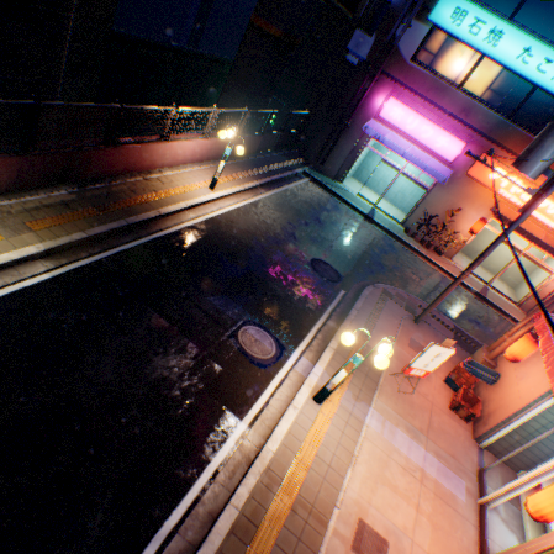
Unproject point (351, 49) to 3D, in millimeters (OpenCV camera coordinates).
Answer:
(3929, -12359, 22766)

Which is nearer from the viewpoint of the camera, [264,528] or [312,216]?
[264,528]

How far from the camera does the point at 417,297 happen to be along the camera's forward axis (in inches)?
655

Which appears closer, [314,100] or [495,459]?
[495,459]

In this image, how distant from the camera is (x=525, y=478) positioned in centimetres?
854

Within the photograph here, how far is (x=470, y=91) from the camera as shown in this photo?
20618 millimetres

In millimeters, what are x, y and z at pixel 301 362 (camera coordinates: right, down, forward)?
(598, 2206, 10117)

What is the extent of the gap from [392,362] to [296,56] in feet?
151

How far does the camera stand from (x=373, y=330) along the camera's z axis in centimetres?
1280

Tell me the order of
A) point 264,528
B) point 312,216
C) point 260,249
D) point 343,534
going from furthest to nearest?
point 312,216 > point 260,249 > point 343,534 > point 264,528

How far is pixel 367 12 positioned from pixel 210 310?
2078 cm

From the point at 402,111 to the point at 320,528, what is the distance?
66.9 feet

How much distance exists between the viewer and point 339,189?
23.2m

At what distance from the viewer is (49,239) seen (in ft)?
28.2

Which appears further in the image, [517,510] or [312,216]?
[312,216]

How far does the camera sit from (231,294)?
10.8 m

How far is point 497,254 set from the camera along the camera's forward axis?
81.8 ft

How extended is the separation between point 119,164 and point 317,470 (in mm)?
10041

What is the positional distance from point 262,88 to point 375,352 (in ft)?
49.0

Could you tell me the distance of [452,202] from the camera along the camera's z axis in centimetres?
2213

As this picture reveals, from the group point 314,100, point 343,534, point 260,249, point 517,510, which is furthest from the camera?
point 314,100

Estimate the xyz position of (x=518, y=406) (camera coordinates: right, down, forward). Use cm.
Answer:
(601, 328, 1026)

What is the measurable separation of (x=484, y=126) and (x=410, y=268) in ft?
25.3
